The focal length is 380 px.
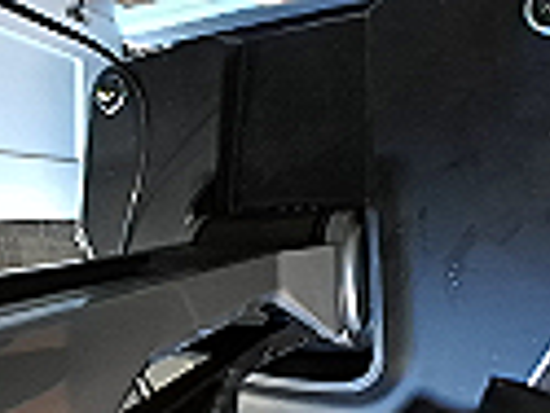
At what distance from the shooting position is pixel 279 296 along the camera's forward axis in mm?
247

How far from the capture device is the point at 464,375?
0.34 m

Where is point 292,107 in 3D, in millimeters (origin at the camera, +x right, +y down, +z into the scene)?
(23, -126, 490)

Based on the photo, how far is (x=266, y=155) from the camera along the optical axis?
1.606 feet

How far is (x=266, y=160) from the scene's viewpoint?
488 mm

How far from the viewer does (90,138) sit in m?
0.58

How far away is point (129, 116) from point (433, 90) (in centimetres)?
40.2

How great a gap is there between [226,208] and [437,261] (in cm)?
25.3

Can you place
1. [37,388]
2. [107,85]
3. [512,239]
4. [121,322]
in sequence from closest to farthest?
[37,388] < [121,322] < [512,239] < [107,85]

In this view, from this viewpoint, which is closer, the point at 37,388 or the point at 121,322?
the point at 37,388

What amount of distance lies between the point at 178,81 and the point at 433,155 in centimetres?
34.6

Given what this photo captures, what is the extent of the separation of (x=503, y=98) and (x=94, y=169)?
527 millimetres

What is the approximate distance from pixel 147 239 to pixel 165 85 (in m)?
0.21

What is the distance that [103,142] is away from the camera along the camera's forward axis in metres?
0.57

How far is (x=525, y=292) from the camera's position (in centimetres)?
33.2

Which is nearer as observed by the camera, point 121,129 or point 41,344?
point 41,344

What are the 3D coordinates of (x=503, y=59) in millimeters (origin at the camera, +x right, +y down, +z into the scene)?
(225, -145, 363)

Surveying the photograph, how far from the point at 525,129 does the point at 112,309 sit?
0.38 m

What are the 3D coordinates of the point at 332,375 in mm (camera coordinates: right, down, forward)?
(58, 170, 379)

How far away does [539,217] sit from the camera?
336 millimetres

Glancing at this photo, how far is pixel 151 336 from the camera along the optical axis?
0.486ft

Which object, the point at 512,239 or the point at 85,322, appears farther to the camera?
the point at 512,239

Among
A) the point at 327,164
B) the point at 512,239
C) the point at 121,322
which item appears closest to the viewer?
the point at 121,322
